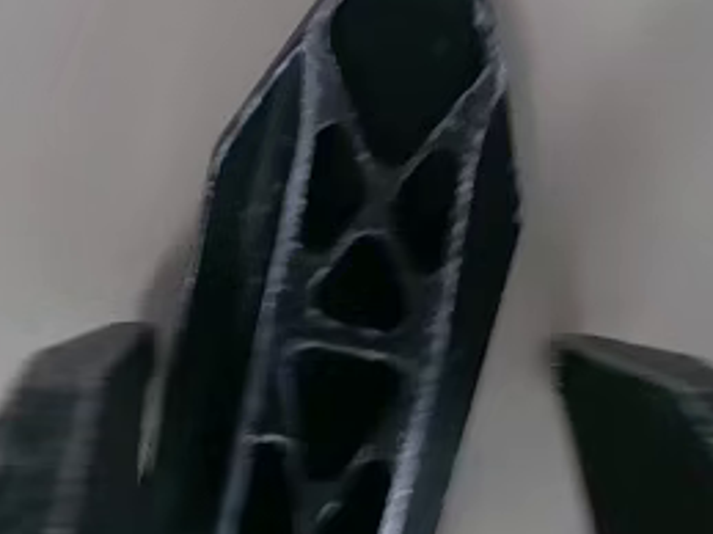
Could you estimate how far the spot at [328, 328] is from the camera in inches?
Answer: 3.5 inches
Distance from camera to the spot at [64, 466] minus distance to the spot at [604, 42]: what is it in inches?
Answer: -0.9 inches
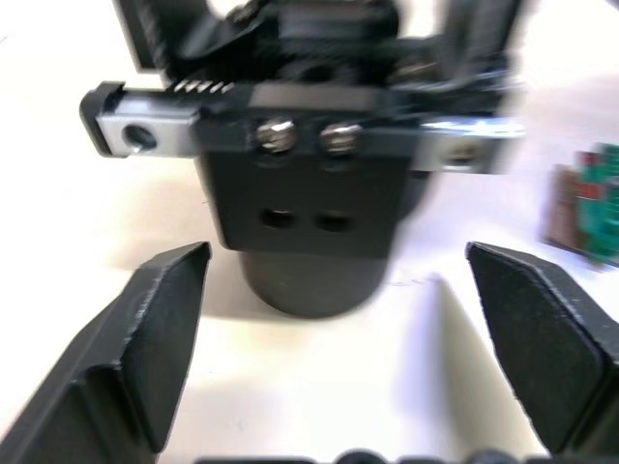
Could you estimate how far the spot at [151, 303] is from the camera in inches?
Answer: 2.7 inches
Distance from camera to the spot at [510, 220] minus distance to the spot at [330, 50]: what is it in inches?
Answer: 2.0 inches
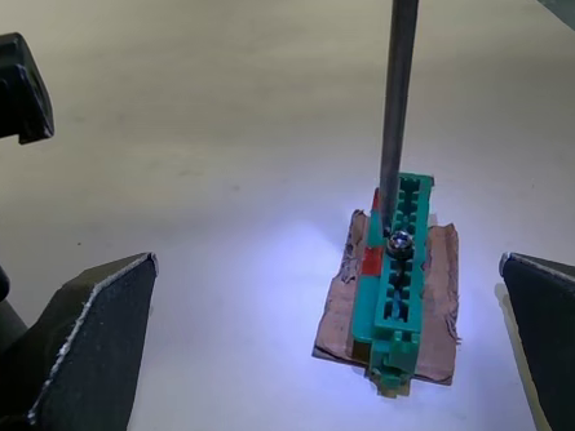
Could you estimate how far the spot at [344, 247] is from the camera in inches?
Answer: 4.6 inches
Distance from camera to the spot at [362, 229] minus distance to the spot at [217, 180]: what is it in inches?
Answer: -0.8 inches
